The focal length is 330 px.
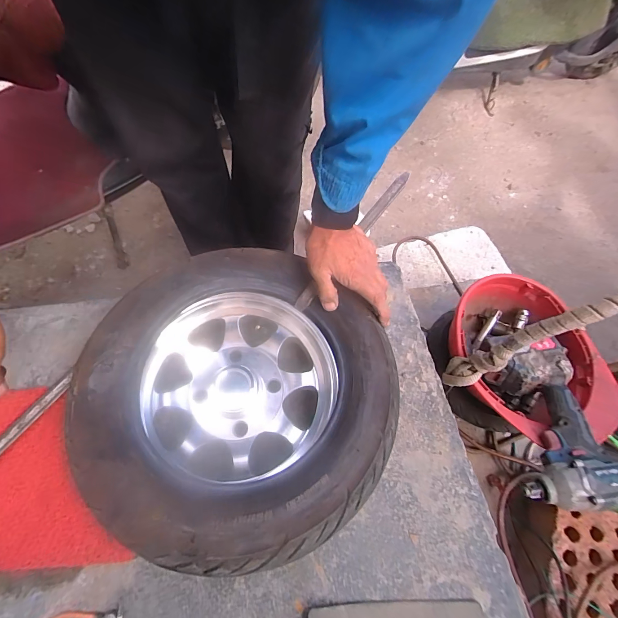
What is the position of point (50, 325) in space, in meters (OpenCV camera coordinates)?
(-0.412, 0.027, 0.528)

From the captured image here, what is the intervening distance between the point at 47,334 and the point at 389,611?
2.003 feet

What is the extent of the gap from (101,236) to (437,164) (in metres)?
1.24

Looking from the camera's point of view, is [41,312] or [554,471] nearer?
[554,471]

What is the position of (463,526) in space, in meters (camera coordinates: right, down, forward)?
(0.203, 0.286, 0.438)

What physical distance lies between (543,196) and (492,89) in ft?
2.05

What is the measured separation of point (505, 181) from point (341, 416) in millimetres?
1267

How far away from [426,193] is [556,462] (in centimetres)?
102.7

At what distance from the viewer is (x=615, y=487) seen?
39.1 cm

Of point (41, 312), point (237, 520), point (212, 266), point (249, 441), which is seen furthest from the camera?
point (41, 312)

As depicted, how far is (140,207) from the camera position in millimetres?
1157

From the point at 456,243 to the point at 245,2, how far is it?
0.77 meters

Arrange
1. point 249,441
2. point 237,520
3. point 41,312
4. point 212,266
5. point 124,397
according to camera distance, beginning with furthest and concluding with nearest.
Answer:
point 41,312
point 212,266
point 249,441
point 124,397
point 237,520

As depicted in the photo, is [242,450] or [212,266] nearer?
[242,450]

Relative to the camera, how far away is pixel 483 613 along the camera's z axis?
39.8cm

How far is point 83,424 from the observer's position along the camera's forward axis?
14.17 inches

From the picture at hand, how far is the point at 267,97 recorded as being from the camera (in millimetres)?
481

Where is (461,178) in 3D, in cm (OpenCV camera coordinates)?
(58.4, -50.1, 127.7)

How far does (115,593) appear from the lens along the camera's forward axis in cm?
39.4

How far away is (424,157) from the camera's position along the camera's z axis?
1301 mm

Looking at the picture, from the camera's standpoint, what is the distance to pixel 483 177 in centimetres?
128.3

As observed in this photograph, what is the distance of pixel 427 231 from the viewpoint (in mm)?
1120

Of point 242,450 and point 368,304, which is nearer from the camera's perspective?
point 242,450
